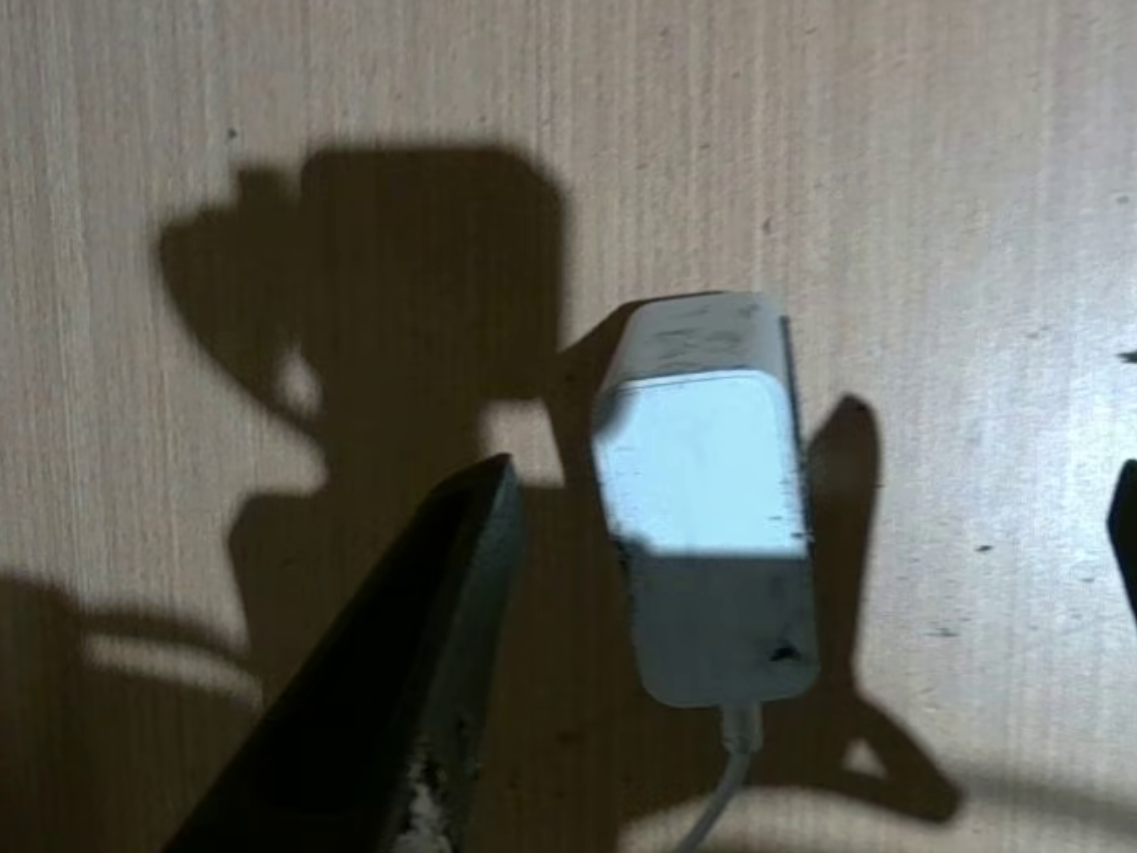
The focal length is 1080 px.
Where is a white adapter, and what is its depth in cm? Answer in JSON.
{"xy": [698, 460], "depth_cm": 15.2}
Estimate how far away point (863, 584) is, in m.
0.20
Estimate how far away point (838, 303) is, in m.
0.20
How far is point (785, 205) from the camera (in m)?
0.20
